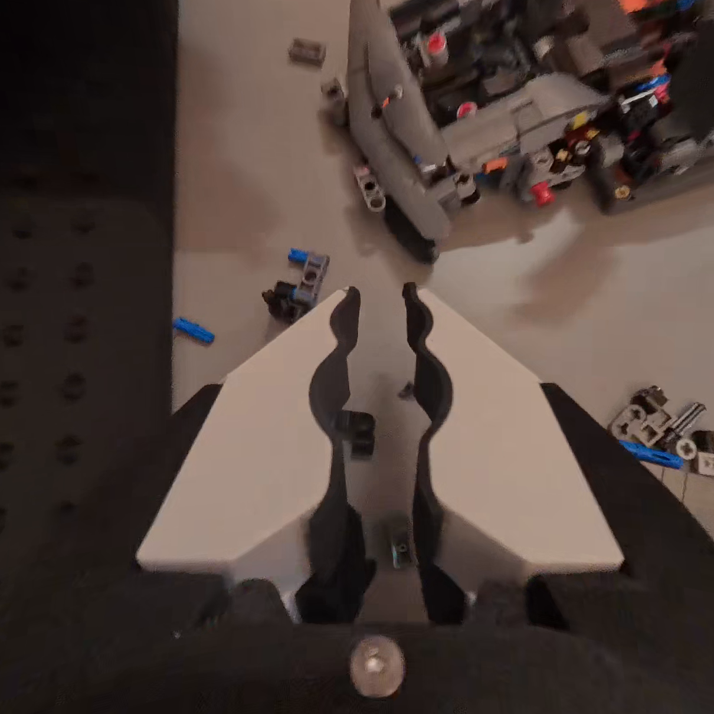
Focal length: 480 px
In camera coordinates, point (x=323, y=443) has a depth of 8 centimetres.
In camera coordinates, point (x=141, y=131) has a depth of 20 centimetres.
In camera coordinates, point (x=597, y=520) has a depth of 7 centimetres.
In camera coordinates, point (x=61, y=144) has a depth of 20 centimetres.
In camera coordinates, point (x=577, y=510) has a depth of 7 centimetres.
